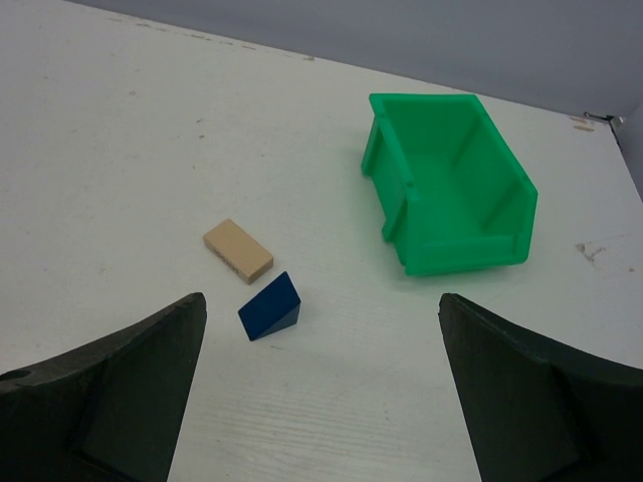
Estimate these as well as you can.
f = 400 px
| distance from the dark blue block near 271,311 to the green plastic bin near 456,193 | 252 millimetres |
| farther one between the dark blue block and the green plastic bin | the green plastic bin |
| the dark blue block est. width | 33 millimetres |
| width across the green plastic bin | 145 millimetres |
